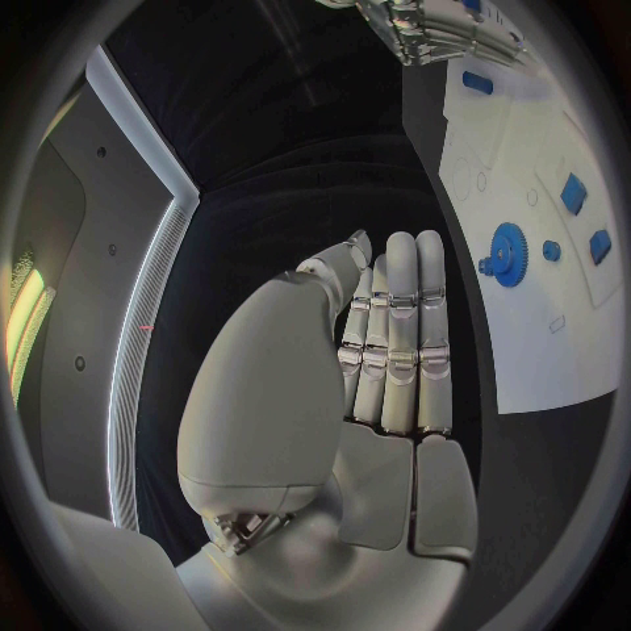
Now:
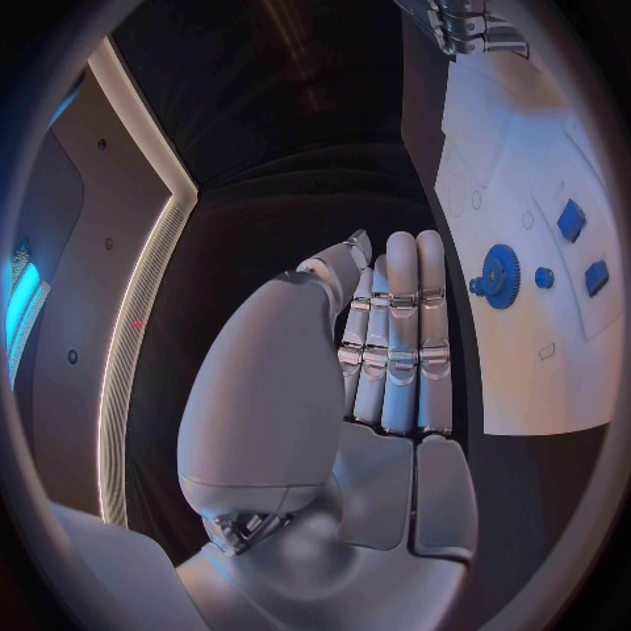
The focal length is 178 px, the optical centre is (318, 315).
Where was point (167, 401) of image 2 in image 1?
[176, 402]
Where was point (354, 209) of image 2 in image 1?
[358, 201]
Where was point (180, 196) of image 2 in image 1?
[182, 199]
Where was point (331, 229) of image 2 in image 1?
[336, 221]
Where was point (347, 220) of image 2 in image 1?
[351, 211]
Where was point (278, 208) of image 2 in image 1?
[281, 204]
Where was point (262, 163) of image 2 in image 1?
[263, 161]
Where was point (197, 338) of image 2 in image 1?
[205, 338]
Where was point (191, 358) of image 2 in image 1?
[199, 358]
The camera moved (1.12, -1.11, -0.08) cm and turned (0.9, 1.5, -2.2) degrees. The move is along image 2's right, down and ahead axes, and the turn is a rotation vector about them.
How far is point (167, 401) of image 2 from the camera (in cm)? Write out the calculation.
Same point in image 1: (176, 402)
Lens distortion: too large to triangulate
Depth ~ 65.5 cm
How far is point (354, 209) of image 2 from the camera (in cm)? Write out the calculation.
Same point in image 1: (358, 201)
Lens distortion: too large to triangulate
Depth ~ 64.1 cm
